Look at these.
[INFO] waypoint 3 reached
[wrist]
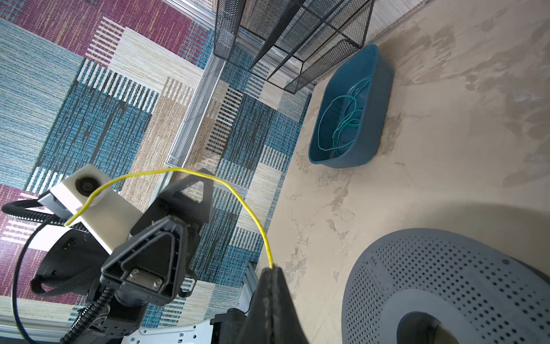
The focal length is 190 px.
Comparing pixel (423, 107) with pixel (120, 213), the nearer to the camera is pixel (120, 213).
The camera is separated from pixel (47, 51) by 0.55 m.
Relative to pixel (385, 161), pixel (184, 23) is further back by 0.32 m.
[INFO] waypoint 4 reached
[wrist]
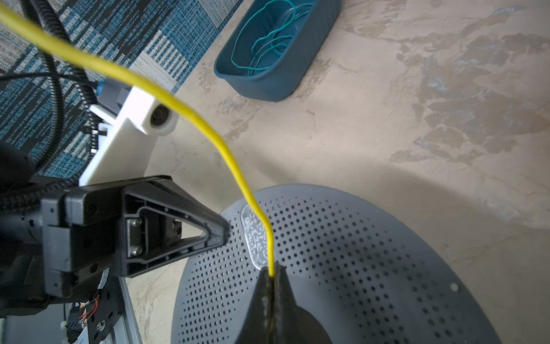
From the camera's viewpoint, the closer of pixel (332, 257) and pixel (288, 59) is pixel (332, 257).
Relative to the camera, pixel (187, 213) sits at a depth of 0.15 m.
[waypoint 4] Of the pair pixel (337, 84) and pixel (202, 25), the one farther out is pixel (202, 25).
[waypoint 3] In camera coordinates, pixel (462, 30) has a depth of 0.30 m.
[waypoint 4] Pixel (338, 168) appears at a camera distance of 0.23 m.
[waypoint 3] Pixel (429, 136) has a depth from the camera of 0.30 m.
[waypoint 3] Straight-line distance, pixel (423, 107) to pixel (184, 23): 0.76 m.
